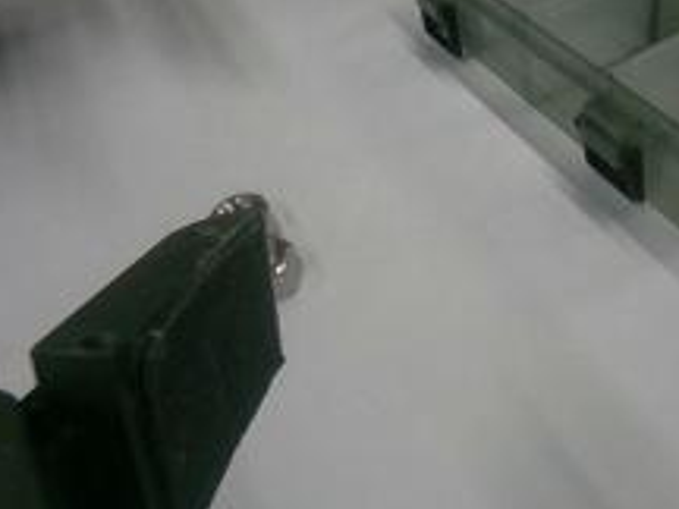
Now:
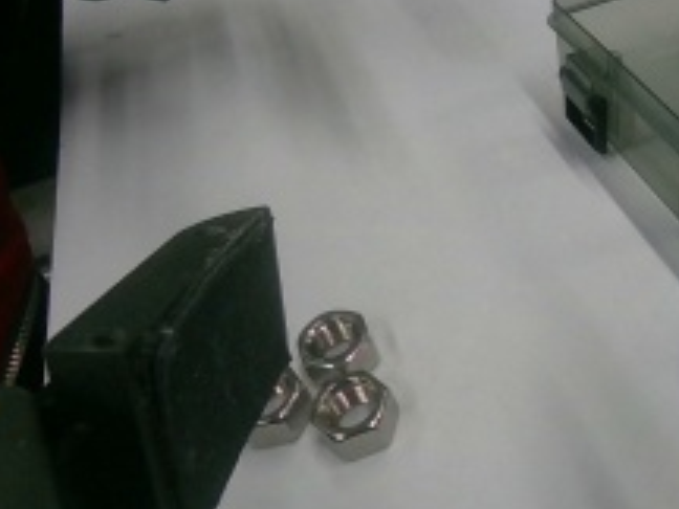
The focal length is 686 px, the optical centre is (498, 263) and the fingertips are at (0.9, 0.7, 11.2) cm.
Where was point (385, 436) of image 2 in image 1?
[292, 283]
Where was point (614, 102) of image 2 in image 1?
[461, 8]
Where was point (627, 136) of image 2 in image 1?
[477, 39]
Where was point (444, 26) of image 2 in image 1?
out of view
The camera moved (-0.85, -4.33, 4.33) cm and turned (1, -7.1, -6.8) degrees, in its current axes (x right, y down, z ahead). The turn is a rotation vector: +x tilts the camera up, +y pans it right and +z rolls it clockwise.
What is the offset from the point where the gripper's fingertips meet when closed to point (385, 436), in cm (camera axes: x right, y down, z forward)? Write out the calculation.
Match in image 1: (292, 283)
Lens distortion: small
Corrected for the turn = (292, 283) rotated by (-1, 7.1, 6.8) degrees = (380, 275)
Disparity in y = 275 - 436 = -161 px
Pixels from centre = 275 - 263 = 12 px
Depth = (focal length * move down - pixels from centre * move ahead) / disparity = (686 * (-4.33) - 12 * 4.33) / (-161) = (-2970.38 - 51.96) / (-161) = -3022.34 / (-161) = 18.8 cm
Right of the camera = (x - centre x) * depth / focal length = (385 - 498) * 18.8 / 686 = -3.1 cm
Down from the camera = (y - centre y) * depth / focal length = (436 - 263) * 18.8 / 686 = 4.7 cm
Offset = (right, down, depth) - fingertips = (-3.1, 4.7, 18.8) - (0.9, 0.7, 11.2) = (-4.0, 4.0, 7.6) cm
If I closed now, would that point be between the fingertips? no
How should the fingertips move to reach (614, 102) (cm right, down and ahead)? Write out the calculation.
Match in image 1: (461, 8)
Lens distortion: small
Corrected for the turn = (461, 8) rotated by (-1, 7.1, 6.8) degrees = (576, 23)
Disparity in y = 23 - 102 = -79 px
Pixels from centre = 23 - 263 = -240 px
Depth = (focal length * move down - pixels from centre * move ahead) / disparity = (686 * (-4.33) - (-240) * 4.33) / (-79) = (-2970.38 - (-1039.2)) / (-79) = -1931.18 / (-79) = 24.4 cm
Right of the camera = (x - centre x) * depth / focal length = (614 - 498) * 24.4 / 686 = 4.1 cm
Down from the camera = (y - centre y) * depth / focal length = (102 - 263) * 24.4 / 686 = -5.7 cm
Offset = (right, down, depth) - fingertips = (4.1, -5.7, 24.4) - (0.9, 0.7, 11.2) = (3.2, -6.4, 13.2) cm
If I closed now, would that point be between the fingertips? no
